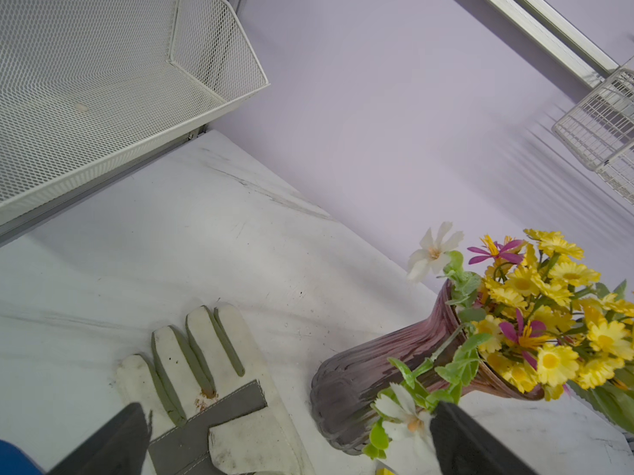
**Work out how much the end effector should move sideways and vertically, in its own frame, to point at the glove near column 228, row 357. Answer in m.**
left 0.076, down 0.161

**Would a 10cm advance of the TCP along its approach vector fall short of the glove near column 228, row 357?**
yes

